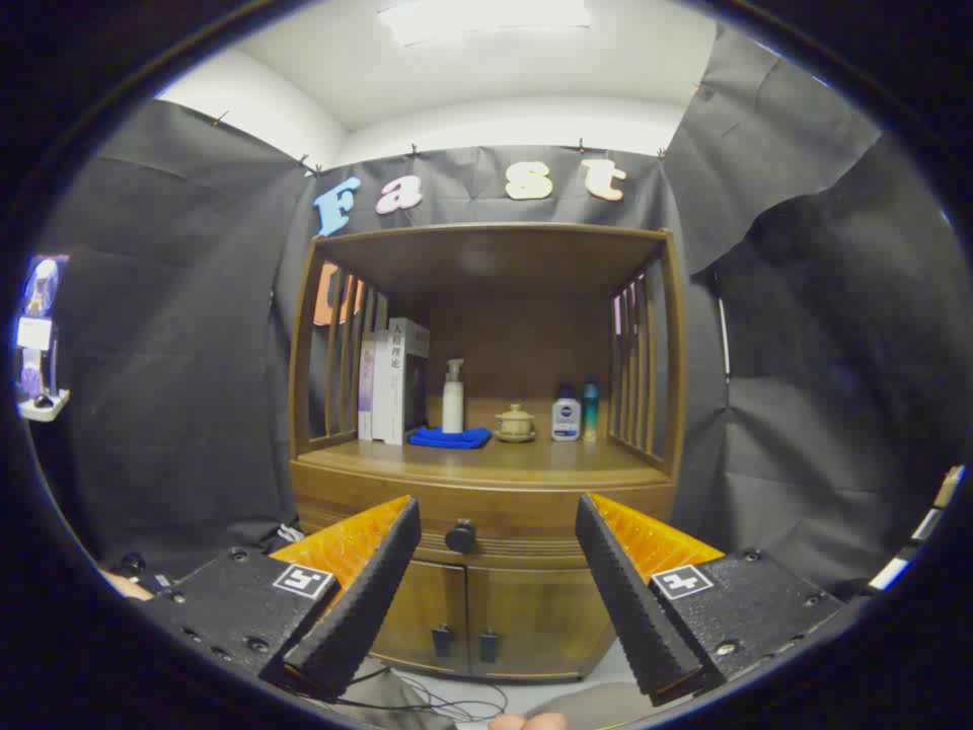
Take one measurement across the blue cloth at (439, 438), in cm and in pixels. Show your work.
Actual span ≈ 15.4 cm
Endpoints: (408, 439), (489, 437)
Span in the image = √((489 − 408)² + (439 − 437)²) = 81 px
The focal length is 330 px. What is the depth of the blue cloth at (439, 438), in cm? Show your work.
Distance = focal length × actual span ÷ span in the image = 330 × 15.4 ÷ 81 = 62.7 cm
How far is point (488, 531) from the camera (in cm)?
36.6
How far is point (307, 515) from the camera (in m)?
0.382
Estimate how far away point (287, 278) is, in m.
1.095
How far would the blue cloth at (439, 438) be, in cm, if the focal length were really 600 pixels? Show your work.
Distance = focal length × actual span ÷ span in the image = 600 × 15.4 ÷ 81 = 114.1 cm
